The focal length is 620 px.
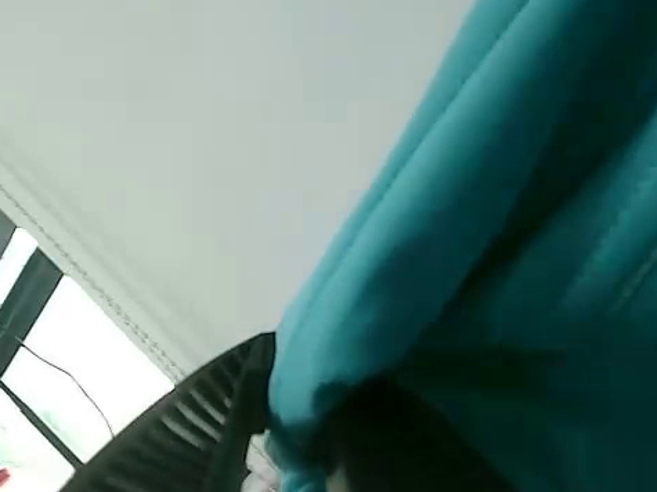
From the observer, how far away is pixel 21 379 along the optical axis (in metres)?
1.21

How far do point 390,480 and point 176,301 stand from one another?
0.67 m

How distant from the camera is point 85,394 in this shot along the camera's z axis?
1.16m

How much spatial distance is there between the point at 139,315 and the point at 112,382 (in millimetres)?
415

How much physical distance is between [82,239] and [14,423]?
2.320 ft

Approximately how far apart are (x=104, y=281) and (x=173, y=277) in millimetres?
109

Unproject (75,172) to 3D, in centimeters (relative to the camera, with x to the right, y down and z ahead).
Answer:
(-29.1, -8.5, 71.6)

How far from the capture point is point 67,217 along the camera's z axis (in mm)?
751

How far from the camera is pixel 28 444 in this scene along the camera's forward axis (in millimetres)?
1263

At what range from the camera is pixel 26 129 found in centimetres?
71.8

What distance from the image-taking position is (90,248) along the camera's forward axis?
2.479ft

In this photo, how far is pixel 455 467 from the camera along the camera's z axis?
0.09m

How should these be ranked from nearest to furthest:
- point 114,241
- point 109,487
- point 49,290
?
point 109,487
point 114,241
point 49,290

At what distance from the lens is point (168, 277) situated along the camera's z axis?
0.72 metres

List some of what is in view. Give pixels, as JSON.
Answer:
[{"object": "teal shirt", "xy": [574, 261]}]

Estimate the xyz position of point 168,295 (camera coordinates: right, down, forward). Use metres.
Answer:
(-0.189, 0.058, 0.734)

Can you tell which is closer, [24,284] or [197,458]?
[197,458]
